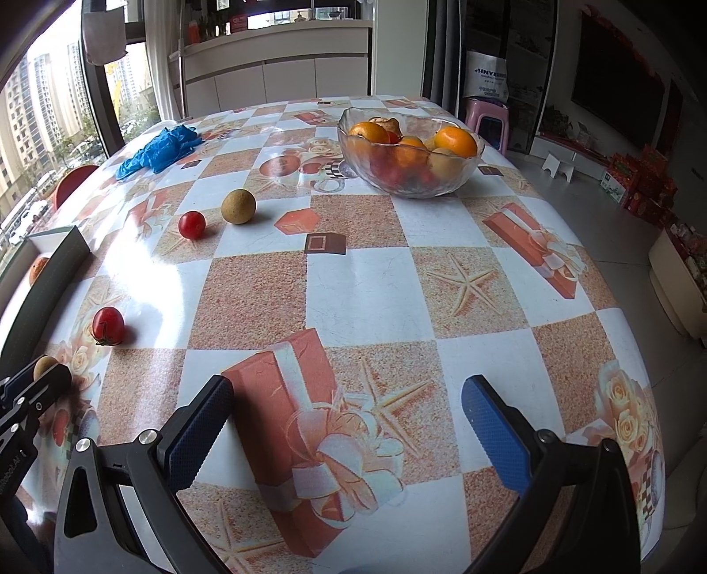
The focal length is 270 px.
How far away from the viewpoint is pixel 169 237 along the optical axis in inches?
7.14

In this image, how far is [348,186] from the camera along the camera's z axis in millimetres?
214

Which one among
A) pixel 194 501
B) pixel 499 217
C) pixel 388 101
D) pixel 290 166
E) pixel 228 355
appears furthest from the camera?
pixel 388 101

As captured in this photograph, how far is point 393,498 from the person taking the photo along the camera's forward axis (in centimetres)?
8.5

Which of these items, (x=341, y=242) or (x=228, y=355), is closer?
(x=228, y=355)

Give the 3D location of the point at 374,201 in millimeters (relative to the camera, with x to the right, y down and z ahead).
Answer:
(22, -79, 202)

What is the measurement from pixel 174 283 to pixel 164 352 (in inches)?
1.99

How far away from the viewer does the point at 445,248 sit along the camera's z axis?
0.168m

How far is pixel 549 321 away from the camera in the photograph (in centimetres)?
13.1

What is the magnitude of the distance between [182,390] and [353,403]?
0.083 meters

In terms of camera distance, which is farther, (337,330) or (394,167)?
(394,167)

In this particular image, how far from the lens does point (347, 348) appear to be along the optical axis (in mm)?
126

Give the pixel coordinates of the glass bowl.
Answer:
[410,186]

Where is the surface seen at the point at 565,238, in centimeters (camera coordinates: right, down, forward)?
(18.7, -5.4, 17.2)

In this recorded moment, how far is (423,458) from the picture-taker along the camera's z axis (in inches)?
3.74

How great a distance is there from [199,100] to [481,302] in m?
1.754

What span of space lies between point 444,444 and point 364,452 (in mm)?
34

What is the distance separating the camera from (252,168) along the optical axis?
0.244 meters
